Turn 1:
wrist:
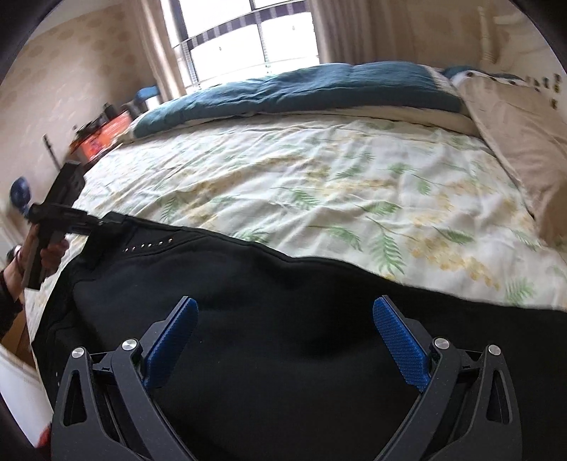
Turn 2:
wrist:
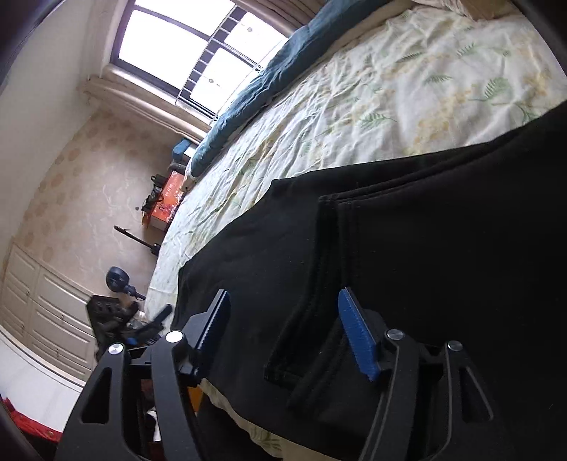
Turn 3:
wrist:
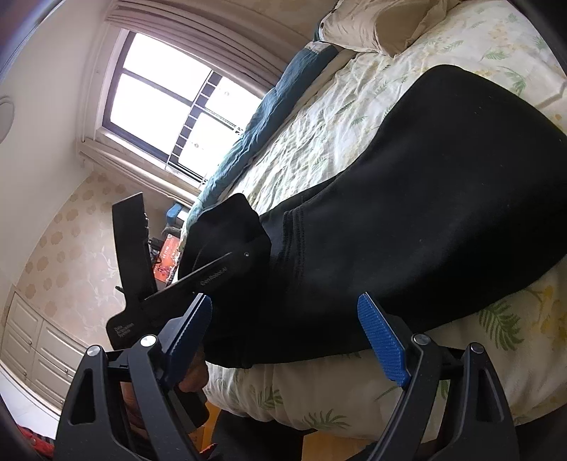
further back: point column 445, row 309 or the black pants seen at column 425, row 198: the black pants seen at column 425, row 198
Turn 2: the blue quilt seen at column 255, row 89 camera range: 69.3 cm
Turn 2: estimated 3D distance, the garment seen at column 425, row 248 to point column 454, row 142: 9.4 cm
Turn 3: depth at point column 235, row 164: 91.1 cm
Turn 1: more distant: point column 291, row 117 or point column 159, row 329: point column 291, row 117
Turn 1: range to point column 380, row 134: 37.7 cm
